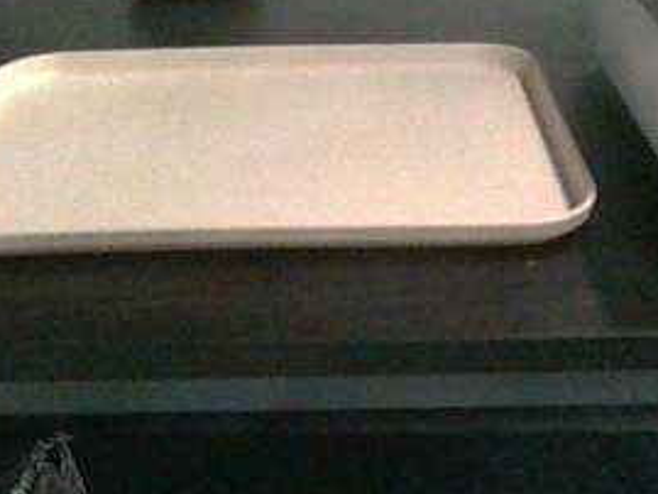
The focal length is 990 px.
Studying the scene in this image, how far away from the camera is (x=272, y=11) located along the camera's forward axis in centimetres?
69.4

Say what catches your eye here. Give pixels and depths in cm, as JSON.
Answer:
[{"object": "tray", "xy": [226, 147], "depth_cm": 48.8}]

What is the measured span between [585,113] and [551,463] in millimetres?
219

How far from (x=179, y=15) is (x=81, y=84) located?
0.450 ft

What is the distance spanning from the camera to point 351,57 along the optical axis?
574mm

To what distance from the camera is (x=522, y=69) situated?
0.55 metres

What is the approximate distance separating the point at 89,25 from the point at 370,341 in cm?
42.5

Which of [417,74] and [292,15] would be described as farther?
[292,15]

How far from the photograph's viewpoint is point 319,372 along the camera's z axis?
1.120 feet

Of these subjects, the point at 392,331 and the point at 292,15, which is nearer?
the point at 392,331

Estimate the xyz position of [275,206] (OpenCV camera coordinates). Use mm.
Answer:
(-22, -17, 425)

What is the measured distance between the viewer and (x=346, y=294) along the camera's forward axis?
36.5cm

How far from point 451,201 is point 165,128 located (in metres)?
0.17

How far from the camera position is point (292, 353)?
0.34m

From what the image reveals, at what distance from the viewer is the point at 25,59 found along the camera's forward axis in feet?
1.90

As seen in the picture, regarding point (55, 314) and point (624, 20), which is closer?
point (55, 314)

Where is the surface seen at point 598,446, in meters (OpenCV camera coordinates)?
(0.096, 0.072, 0.346)

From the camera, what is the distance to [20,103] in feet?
1.80
